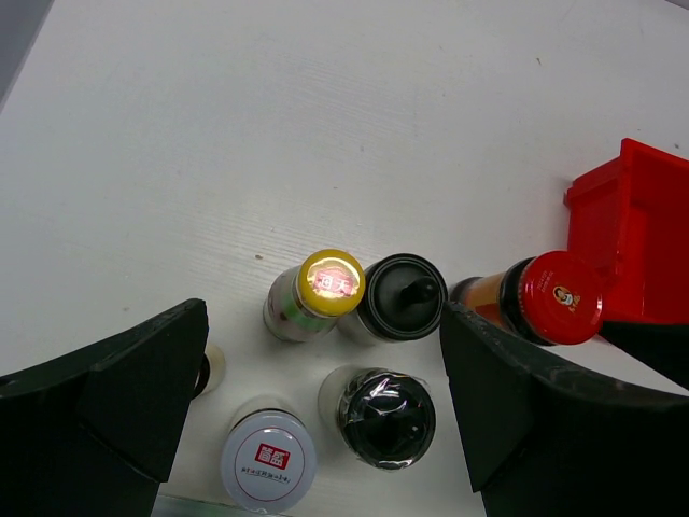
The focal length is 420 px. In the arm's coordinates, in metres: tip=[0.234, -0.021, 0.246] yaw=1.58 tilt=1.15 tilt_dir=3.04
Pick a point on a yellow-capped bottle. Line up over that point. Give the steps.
Yellow-capped bottle: at (321, 290)
Where the gripper would land: (269, 345)
Gap right in the picture ~ 0.009 m
Gap up in the picture ~ 0.016 m
Picture right, in the arm's axes = (cos(yaw), sin(yaw)) = (cos(1.58), sin(1.58)) = (-0.009, 1.000)
Picture up, in the arm's axes = (-sin(yaw), cos(yaw)) = (-1.000, -0.009)
Move = gap right * picture right + gap up * picture up = 0.009 * (-0.009, 1.000) + 0.016 * (-1.000, -0.009) = (-0.016, 0.009) m
Target = tip + move = (0.234, -0.021) + (-0.016, 0.009) = (0.218, -0.012) m
Distance to move = sqrt((-0.016)**2 + 0.009**2) = 0.018 m
Already lined up (within 0.02 m)? 0.018 < 0.02, so yes
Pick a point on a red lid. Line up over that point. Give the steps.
Red lid: at (561, 290)
Where the gripper would land: (269, 345)
Gap right in the picture ~ 0.186 m
Gap up in the picture ~ 0.033 m
Picture right, in the arm's axes = (cos(yaw), sin(yaw)) = (cos(1.58), sin(1.58)) = (-0.009, 1.000)
Picture up, in the arm's axes = (-sin(yaw), cos(yaw)) = (-1.000, -0.009)
Move = gap right * picture right + gap up * picture up = 0.186 * (-0.009, 1.000) + 0.033 * (-1.000, -0.009) = (-0.035, 0.186) m
Target = tip + move = (0.234, -0.021) + (-0.035, 0.186) = (0.199, 0.165) m
Distance to move = sqrt((-0.035)**2 + 0.186**2) = 0.189 m
Already lined up (within 0.02 m)? 0.189 >= 0.02, so no
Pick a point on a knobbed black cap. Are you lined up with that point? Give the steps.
Knobbed black cap: at (401, 307)
Where the gripper would land: (269, 345)
Gap right in the picture ~ 0.079 m
Gap up in the picture ~ 0.021 m
Picture right, in the arm's axes = (cos(yaw), sin(yaw)) = (cos(1.58), sin(1.58)) = (-0.009, 1.000)
Picture up, in the arm's axes = (-sin(yaw), cos(yaw)) = (-1.000, -0.009)
Move = gap right * picture right + gap up * picture up = 0.079 * (-0.009, 1.000) + 0.021 * (-1.000, -0.009) = (-0.022, 0.079) m
Target = tip + move = (0.234, -0.021) + (-0.022, 0.079) = (0.212, 0.058) m
Distance to move = sqrt((-0.022)**2 + 0.079**2) = 0.082 m
Lined up (within 0.02 m)? 0.082 >= 0.02, so no
